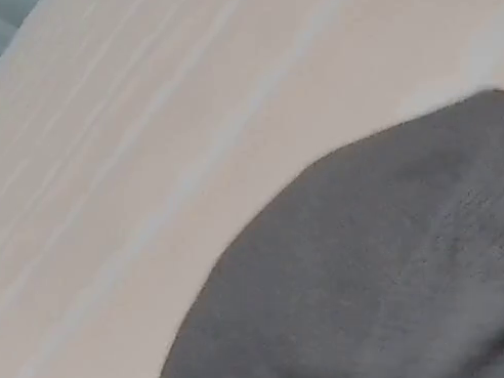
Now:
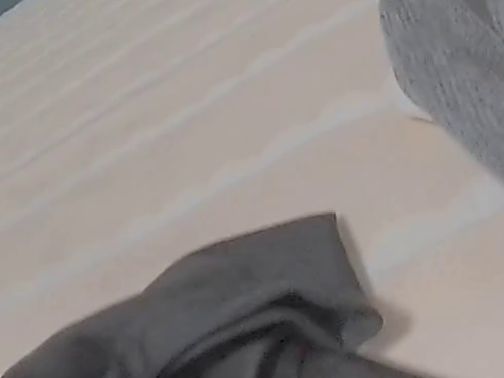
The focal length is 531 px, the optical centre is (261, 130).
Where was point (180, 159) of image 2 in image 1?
[207, 93]
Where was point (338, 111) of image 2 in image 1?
out of view
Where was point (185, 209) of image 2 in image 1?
[231, 133]
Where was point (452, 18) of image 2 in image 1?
out of view
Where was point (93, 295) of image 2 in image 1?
[163, 263]
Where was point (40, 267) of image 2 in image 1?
[98, 265]
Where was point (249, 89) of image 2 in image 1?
out of view
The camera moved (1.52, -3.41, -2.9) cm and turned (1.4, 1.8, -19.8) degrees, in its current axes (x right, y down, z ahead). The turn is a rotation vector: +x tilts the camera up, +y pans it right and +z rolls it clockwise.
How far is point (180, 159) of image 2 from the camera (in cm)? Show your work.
In image 1: (207, 93)
Lens distortion: small
Corrected for the turn = (207, 93) rotated by (-1.4, -1.8, 19.8) degrees = (204, 87)
Disparity in y = 87 - 159 = -72 px
Pixels from centre = 87 - 130 = -43 px
Depth = (focal length * move down - pixels from centre * move ahead) / disparity = (531 * (-3.41) - (-43) * (-2.9)) / (-72) = (-1810.71 - 124.7) / (-72) = -1935.41 / (-72) = 26.9 cm
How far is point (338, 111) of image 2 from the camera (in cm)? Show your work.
In image 1: out of view, so can't triangulate
Depth ~ 22.9 cm
